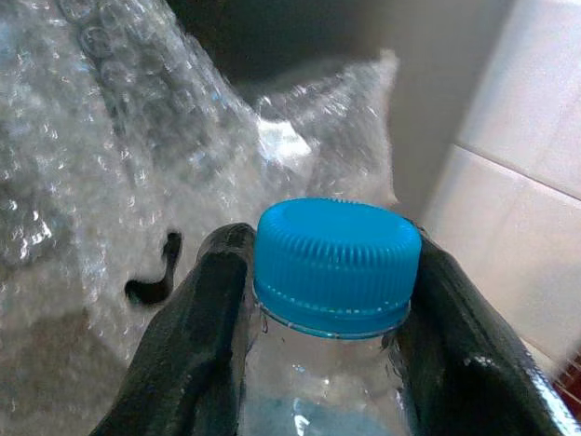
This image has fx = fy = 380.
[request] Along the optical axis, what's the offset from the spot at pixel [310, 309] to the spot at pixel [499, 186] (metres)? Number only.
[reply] 0.501
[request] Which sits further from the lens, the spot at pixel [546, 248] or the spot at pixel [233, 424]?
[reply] spot at pixel [546, 248]
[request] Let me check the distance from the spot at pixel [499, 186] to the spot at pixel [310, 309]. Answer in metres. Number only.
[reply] 0.593
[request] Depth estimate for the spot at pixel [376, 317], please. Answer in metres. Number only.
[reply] 0.065
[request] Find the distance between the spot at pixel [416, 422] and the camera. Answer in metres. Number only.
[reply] 0.074
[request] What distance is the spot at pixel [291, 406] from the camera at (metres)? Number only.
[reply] 0.078
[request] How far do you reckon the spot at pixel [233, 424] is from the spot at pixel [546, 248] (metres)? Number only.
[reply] 0.598
